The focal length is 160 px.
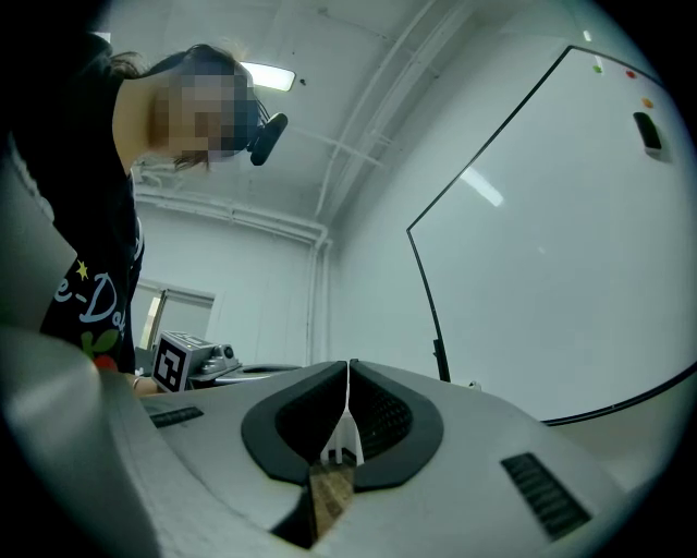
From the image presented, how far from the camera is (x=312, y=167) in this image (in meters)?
1.973

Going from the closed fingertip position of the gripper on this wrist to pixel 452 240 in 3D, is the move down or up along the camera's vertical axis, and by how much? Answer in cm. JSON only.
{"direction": "up", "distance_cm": 18.6}

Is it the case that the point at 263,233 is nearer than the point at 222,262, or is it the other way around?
the point at 222,262

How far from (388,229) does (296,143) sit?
1.627 metres

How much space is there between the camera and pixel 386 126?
4.810 feet

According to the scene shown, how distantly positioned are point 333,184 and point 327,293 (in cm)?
153.8

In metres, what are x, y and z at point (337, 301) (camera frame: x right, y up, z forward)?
(-0.145, -0.309, 2.076)

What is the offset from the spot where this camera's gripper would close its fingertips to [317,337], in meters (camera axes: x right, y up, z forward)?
(-0.338, -0.618, 1.643)

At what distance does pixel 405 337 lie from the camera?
1035mm

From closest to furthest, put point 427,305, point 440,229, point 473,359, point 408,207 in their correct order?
point 473,359 → point 440,229 → point 427,305 → point 408,207

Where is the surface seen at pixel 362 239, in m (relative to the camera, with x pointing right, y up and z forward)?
(0.159, 0.440, 1.858)

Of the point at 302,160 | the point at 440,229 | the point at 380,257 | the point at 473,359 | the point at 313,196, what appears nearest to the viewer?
the point at 473,359

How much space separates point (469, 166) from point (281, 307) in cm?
191.0

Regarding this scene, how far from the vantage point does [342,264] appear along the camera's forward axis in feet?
7.433

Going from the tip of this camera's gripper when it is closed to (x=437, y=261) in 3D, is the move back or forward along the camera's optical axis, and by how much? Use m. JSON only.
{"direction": "forward", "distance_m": 0.476}

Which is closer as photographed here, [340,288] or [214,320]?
[214,320]

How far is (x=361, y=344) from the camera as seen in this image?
150.4 cm

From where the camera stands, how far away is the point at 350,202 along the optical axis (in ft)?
7.878

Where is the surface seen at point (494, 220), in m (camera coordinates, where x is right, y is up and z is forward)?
(0.434, 0.168, 0.375)

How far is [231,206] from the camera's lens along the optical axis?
62.96 inches

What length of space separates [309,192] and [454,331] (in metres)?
2.538

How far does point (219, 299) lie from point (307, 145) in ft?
6.875

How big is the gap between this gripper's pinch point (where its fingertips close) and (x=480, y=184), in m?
0.648

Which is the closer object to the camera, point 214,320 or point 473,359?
point 473,359

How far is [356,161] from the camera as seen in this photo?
169.7 centimetres

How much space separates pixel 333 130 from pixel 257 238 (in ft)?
5.519

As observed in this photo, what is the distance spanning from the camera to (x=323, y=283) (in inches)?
82.10
